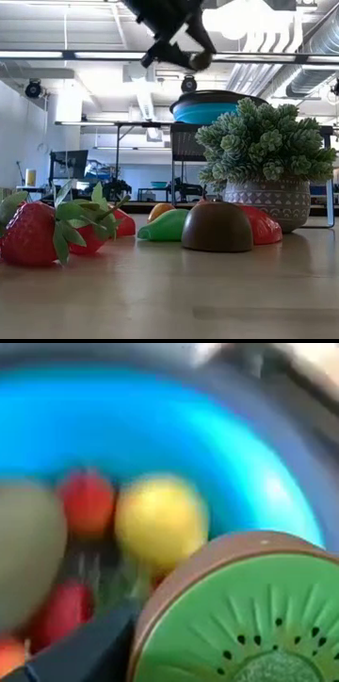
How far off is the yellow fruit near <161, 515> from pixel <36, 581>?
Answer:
roughly 6.4 cm
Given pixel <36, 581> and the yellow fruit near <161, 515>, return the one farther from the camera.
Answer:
Probably the yellow fruit near <161, 515>.
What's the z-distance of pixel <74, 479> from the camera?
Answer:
Approximately 25.5 cm.
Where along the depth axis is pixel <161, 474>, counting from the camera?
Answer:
The depth is 26.3 cm.
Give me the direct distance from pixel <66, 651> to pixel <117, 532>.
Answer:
Roughly 17.4 cm in a straight line.
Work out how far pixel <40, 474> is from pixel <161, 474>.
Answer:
Somewhere around 5.7 cm.
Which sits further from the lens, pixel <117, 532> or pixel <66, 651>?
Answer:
I'd go with pixel <117, 532>.
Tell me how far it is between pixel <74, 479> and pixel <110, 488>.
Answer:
Close to 1.8 cm.
